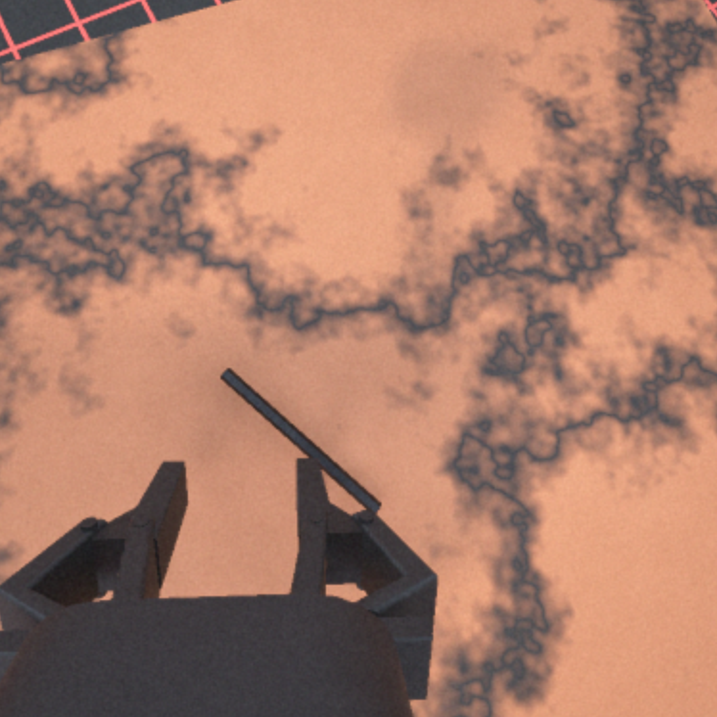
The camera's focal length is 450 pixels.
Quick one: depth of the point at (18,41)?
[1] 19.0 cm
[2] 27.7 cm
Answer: 1
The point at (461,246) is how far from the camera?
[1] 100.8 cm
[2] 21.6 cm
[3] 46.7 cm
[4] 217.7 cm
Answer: 2
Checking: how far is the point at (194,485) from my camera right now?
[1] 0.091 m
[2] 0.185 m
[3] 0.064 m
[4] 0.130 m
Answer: 2
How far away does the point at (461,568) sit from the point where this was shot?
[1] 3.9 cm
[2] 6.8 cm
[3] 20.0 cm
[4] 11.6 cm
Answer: 3
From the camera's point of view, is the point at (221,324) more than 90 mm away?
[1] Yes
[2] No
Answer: 1
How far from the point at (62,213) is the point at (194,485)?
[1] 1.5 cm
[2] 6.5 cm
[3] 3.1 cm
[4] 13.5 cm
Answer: 4
